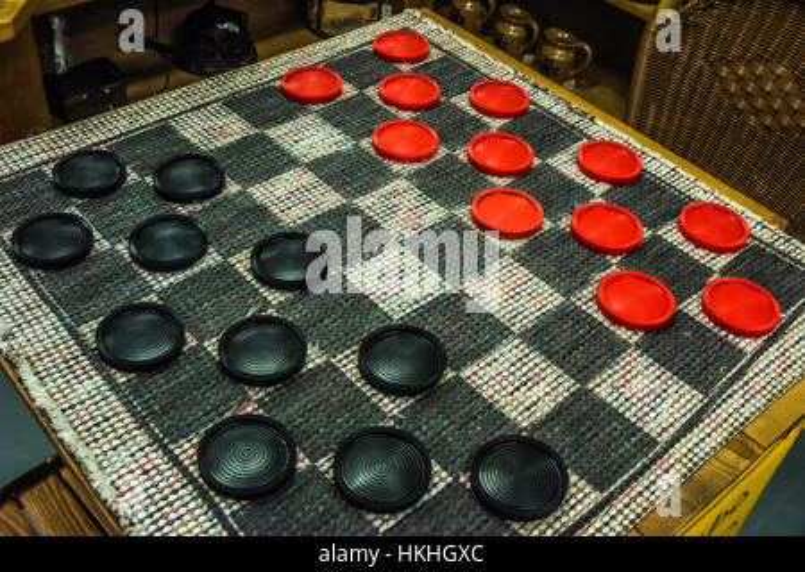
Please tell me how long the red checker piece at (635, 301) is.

2.9 in

